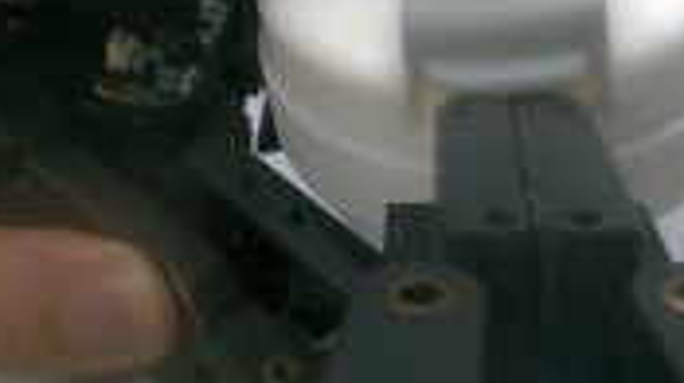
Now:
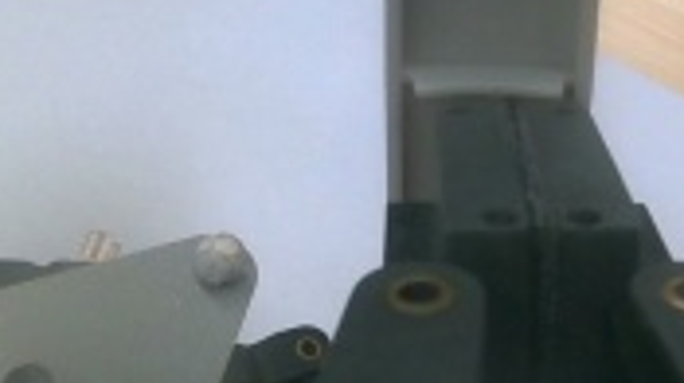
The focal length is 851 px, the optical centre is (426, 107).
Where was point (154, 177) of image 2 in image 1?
out of view
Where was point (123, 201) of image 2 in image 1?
out of view
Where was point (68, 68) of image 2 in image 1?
out of view
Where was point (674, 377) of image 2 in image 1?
on the gripper
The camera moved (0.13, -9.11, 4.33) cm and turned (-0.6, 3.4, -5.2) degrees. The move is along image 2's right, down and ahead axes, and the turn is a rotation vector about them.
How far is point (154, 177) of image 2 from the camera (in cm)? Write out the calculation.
Match in image 1: out of view, so can't triangulate
Depth ~ 30.9 cm
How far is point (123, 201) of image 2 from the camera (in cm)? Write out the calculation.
Match in image 1: out of view, so can't triangulate
Depth ~ 30.0 cm
